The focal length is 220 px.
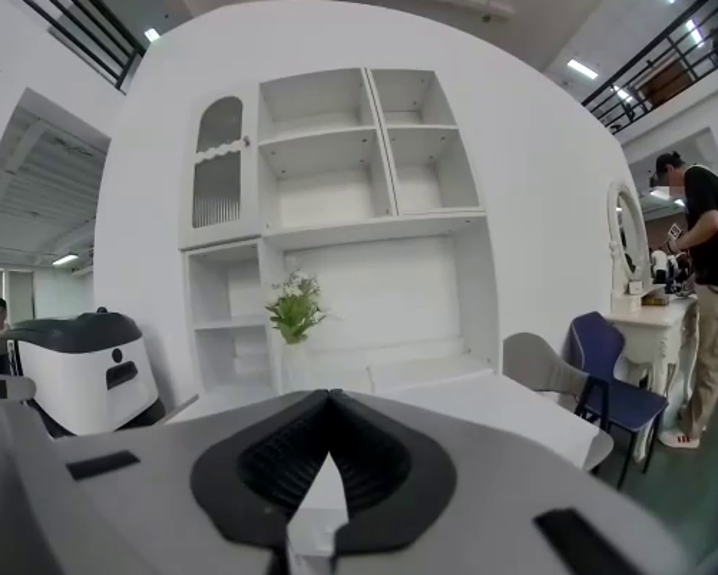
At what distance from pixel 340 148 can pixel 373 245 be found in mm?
384

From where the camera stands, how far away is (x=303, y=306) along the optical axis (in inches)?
17.98

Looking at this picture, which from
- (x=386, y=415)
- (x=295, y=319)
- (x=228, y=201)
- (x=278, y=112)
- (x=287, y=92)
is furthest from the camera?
(x=278, y=112)

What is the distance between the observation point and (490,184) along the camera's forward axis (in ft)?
2.884

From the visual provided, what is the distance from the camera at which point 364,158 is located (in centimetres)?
77.0

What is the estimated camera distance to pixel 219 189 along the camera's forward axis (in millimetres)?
563

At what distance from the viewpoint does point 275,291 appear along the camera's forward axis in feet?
1.518

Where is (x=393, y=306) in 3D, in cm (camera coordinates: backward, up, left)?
(-85.6, -7.3, -13.6)

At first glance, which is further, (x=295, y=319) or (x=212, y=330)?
(x=212, y=330)

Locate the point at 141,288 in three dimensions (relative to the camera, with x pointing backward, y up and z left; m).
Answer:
(-0.780, -0.007, 1.093)

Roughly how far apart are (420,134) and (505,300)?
2.451 ft

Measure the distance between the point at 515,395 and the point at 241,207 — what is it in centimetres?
93.7

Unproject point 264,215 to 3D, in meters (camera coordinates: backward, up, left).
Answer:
(-0.615, 0.226, 0.290)

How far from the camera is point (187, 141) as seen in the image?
555 mm

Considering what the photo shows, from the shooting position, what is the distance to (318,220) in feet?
2.747

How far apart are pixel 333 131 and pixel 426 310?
72.9cm

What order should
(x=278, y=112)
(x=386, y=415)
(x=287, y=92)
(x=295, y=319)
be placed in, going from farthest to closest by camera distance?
(x=278, y=112) → (x=287, y=92) → (x=295, y=319) → (x=386, y=415)

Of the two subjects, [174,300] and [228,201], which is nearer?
[228,201]

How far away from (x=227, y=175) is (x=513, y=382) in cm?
108.9

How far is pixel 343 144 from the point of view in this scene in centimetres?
66.7

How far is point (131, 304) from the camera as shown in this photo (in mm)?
776

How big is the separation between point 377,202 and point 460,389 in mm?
676

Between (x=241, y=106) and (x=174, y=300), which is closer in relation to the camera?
(x=241, y=106)
